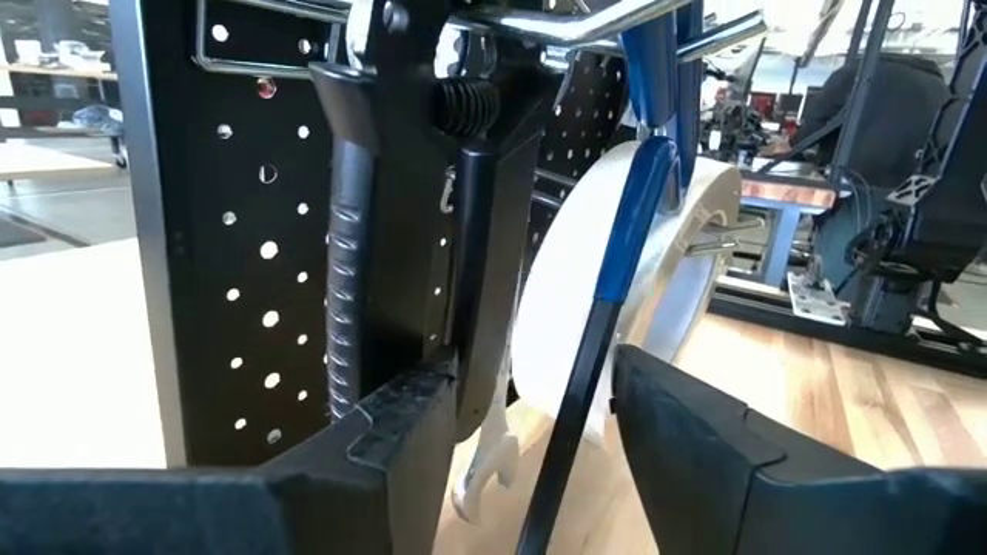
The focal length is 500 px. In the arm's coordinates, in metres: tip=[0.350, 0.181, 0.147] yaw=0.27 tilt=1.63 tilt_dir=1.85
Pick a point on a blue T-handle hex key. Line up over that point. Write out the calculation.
Blue T-handle hex key: pixel (640, 201)
Where the gripper would land: below the image
Error right in the image: about 0.014 m
Error up in the image: about -0.004 m
Image right, in the arm's axes = (cos(yaw), sin(yaw)) = (cos(0.27), sin(0.27)) = (0.964, 0.267)
Image up, in the arm's axes = (-sin(yaw), cos(yaw)) = (-0.267, 0.964)
Move = error right * image right + error up * image up = 0.014 * (0.964, 0.267) + (-0.004) * (-0.267, 0.964) = (0.015, 0.000) m
Goal = tip + move = (0.350, 0.181) + (0.015, 0.000) = (0.365, 0.181) m
Distance to move = sqrt(0.015^2 + 0.000^2) = 0.015 m
Lined up already (within 0.02 m)? 0.015 < 0.02, so yes
